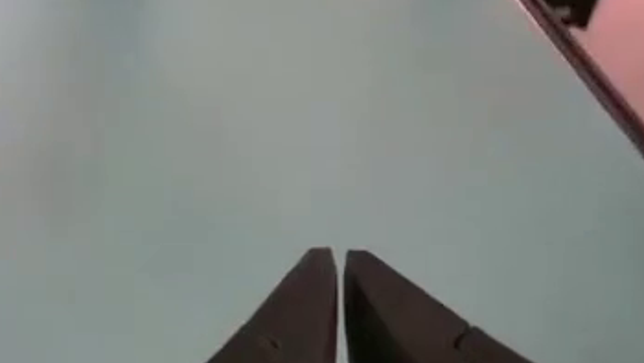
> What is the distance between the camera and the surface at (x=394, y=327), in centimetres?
The depth is 7.5cm.
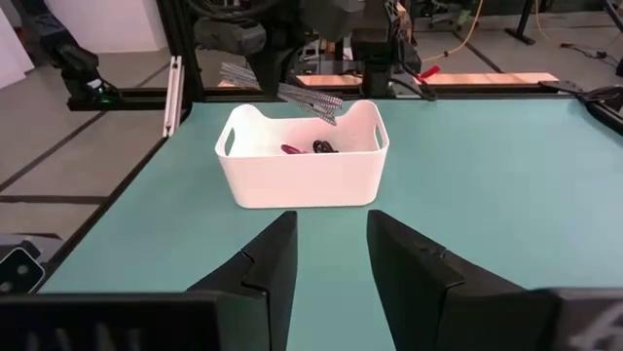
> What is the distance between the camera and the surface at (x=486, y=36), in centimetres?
The depth is 351.3cm.
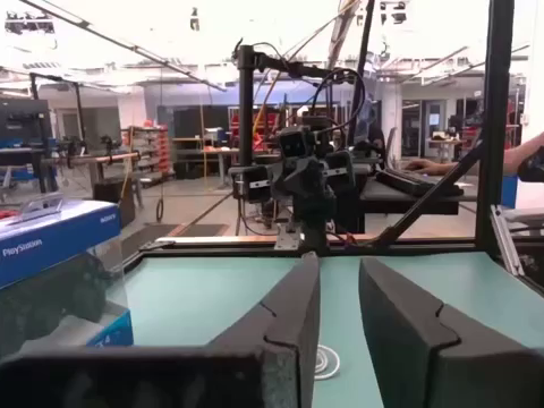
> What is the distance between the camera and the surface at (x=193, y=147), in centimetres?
The depth is 617.2cm.
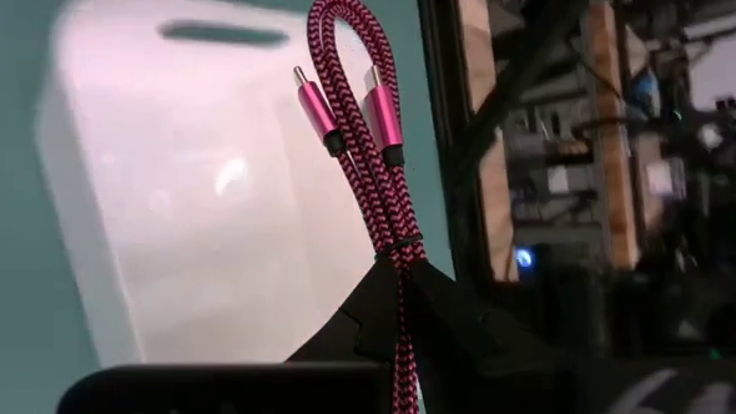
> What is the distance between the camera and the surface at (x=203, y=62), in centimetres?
The depth is 20.3cm.
